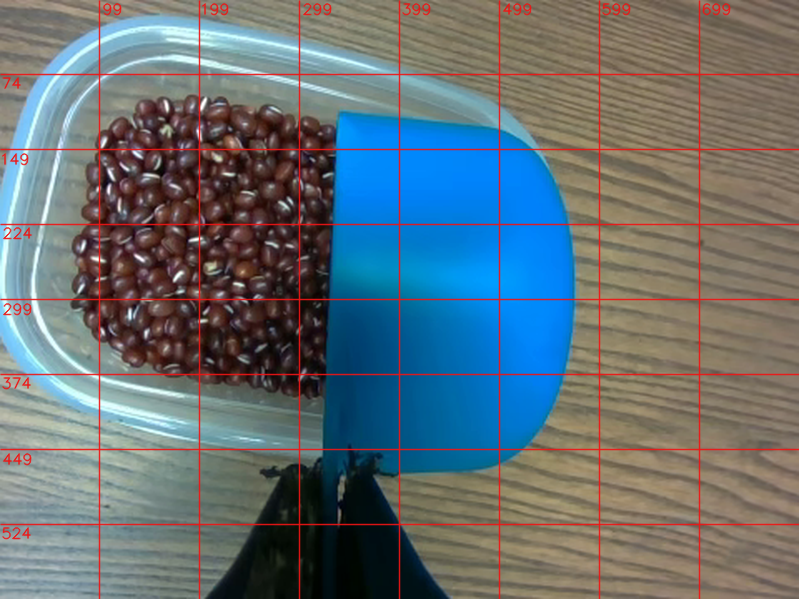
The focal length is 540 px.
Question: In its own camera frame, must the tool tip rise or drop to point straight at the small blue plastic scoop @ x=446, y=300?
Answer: up

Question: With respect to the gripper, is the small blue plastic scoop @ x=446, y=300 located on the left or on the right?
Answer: right

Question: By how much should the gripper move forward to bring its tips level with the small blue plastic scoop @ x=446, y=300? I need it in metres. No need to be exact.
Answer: 0.04

